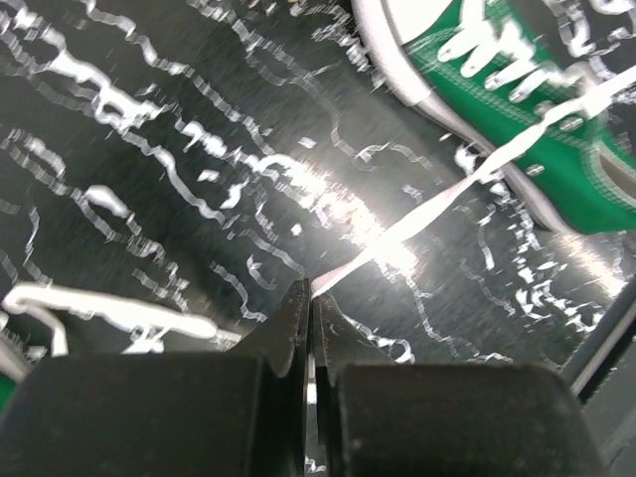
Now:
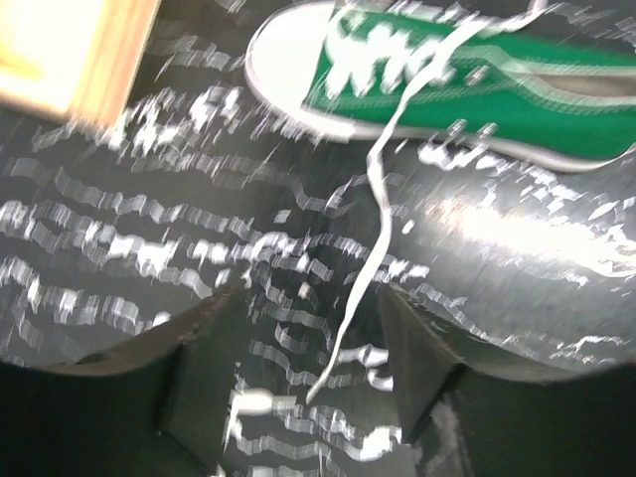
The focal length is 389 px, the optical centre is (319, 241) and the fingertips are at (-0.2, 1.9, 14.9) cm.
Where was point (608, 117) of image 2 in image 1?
[619, 210]
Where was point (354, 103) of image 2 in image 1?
[454, 77]
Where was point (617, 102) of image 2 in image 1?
[634, 205]
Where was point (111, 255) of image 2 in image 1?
[55, 69]
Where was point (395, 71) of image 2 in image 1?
[512, 74]
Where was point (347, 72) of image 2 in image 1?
[472, 45]
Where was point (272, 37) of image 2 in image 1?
out of view
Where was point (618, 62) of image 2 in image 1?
out of view
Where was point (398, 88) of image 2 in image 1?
[500, 91]
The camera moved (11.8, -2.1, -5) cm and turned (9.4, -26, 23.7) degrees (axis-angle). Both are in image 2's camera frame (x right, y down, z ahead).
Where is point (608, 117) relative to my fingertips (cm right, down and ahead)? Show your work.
Match in image 1: (619, 210)
Lens distortion: small
Without the rotation = (619, 210) rotated by (-9.4, 26, -23.7) degrees = (1000, 26)
Parallax in x = 1000 - 608 = 392 px
Pixels from centre = 1000 - 319 = 681 px
Depth = (focal length * move right - pixels from centre * move ahead) / parallax = (389 * 11.8 - 681 * (-5)) / 392 = (4590.2 - (-3405)) / 392 = 7995.2 / 392 = 20.4 cm
Right of the camera: about 15.4 cm
Down from the camera: about -6.6 cm
Offset = (right, down, depth) - fingertips = (15.4, -6.6, 20.4) - (-0.2, 1.9, 14.9) = (15.6, -8.5, 5.5) cm
Between the fingers? no
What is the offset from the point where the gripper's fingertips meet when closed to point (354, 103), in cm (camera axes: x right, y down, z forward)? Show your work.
Match in image 1: (454, 77)
Lens distortion: small
Without the rotation = (454, 77) rotated by (-9.4, 26, -23.7) degrees = (589, 29)
Parallax in x = 589 - 354 = 235 px
Pixels from centre = 589 - 319 = 270 px
Depth = (focal length * move right - pixels from centre * move ahead) / parallax = (389 * 11.8 - 270 * (-5)) / 235 = (4590.2 - (-1350)) / 235 = 5940.2 / 235 = 25.3 cm
Right of the camera = (x - centre x) * depth / focal length = (354 - 319) * 25.3 / 389 = 2.3 cm
Down from the camera = (y - centre y) * depth / focal length = (103 - 241) * 25.3 / 389 = -9.0 cm
Offset = (right, down, depth) - fingertips = (2.3, -9.0, 25.3) - (-0.2, 1.9, 14.9) = (2.5, -10.9, 10.4) cm
Between the fingers? no
